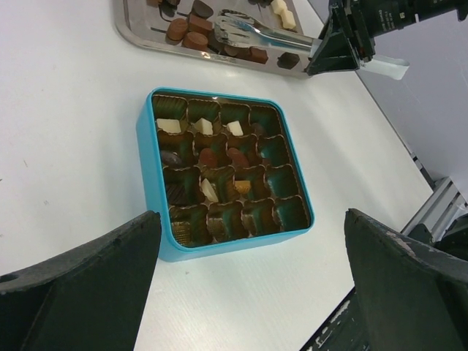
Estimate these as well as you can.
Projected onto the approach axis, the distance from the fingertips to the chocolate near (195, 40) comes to 365 mm.
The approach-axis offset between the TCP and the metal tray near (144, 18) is 374 mm.
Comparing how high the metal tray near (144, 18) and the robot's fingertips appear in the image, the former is higher.
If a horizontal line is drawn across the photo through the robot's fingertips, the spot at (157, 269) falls below it.
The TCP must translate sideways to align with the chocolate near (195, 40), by 83 mm to the left.
